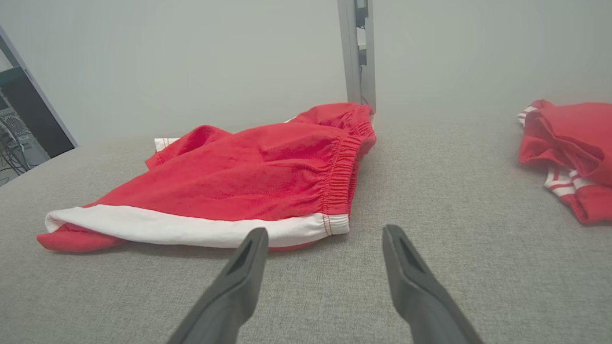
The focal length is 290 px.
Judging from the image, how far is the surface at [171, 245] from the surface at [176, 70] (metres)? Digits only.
0.698
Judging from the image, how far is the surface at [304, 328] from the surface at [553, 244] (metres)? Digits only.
0.168
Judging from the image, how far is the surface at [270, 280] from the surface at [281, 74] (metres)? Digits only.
0.641
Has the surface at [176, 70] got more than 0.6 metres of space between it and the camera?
yes
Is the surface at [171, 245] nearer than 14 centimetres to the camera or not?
no
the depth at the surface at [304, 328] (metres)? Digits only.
0.158
